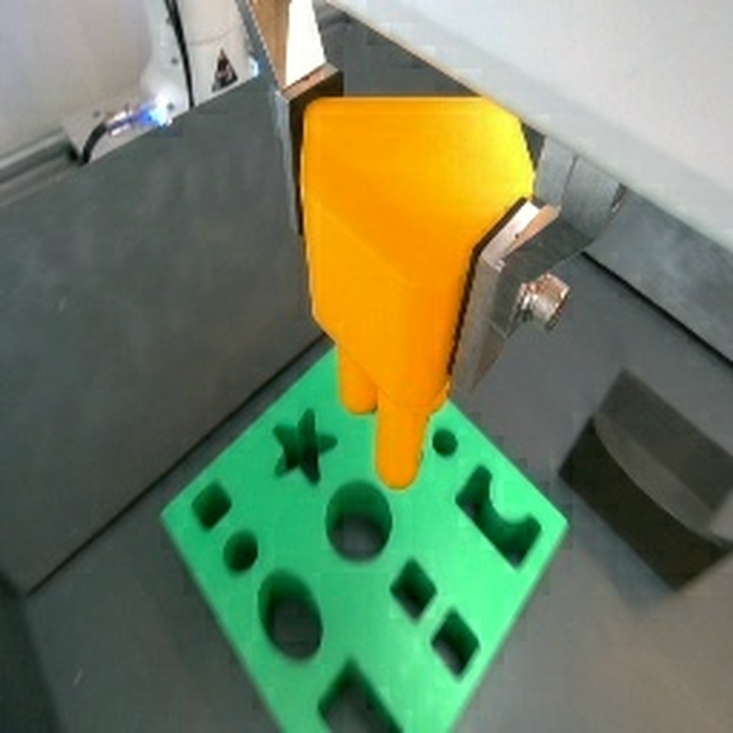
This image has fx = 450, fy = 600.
Operator: How much distance separates the camera from the green block seen at (x=433, y=539), in inches? Answer in a sentence.
Robot: In camera coordinates, the green block seen at (x=433, y=539) has a depth of 13.5 inches.
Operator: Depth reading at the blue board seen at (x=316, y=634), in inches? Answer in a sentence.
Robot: This image doesn't seem to have a blue board in it.
